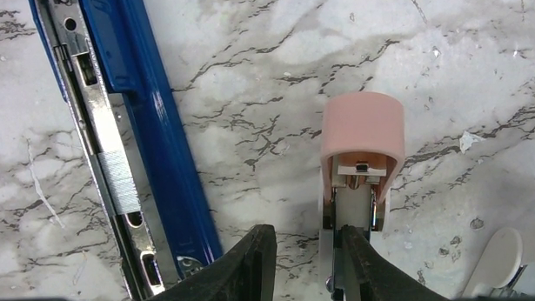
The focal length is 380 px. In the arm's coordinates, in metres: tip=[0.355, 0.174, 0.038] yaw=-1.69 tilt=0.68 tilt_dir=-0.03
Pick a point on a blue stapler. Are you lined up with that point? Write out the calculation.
Blue stapler: at (91, 22)
Spot straight below the gripper: (312, 217)
Gap right in the picture ≈ -0.072 m
Gap up in the picture ≈ 0.078 m
Picture right, in the arm's axes = (cos(yaw), sin(yaw)) = (cos(-1.69), sin(-1.69)) = (-0.119, -0.993)
Picture up, in the arm's axes = (-sin(yaw), cos(yaw)) = (0.993, -0.119)
Move = gap right × picture right + gap up × picture up = -0.072 × (-0.119, -0.993) + 0.078 × (0.993, -0.119) = (0.086, 0.062) m
Goal = tip + move = (0.355, 0.174) + (0.086, 0.062) = (0.441, 0.236) m
Distance to move = √(0.086² + 0.062²) = 0.106 m
Lined up (within 0.02 m)? 0.106 ≥ 0.02, so no
